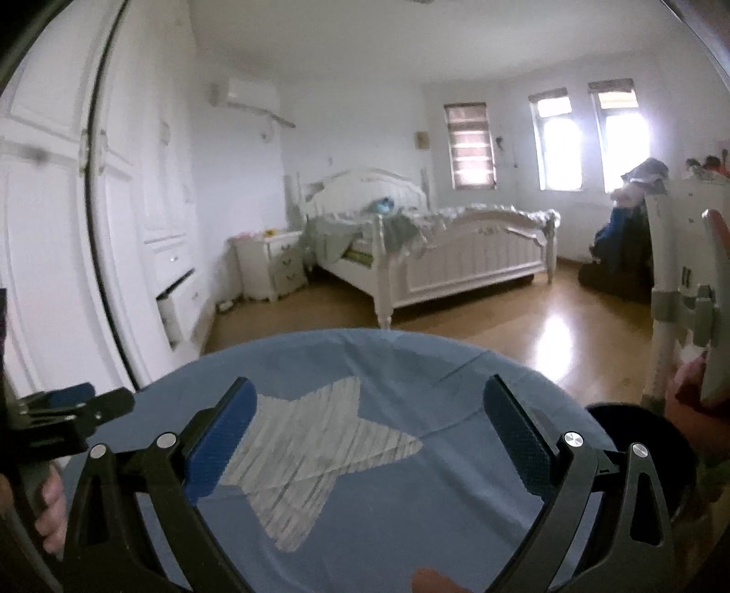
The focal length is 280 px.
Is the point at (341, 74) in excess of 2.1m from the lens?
Yes.
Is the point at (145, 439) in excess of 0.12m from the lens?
Yes.
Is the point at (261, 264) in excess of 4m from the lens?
No.
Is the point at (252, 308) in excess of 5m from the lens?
No.
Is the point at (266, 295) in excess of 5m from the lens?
No.
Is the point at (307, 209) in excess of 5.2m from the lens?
No.
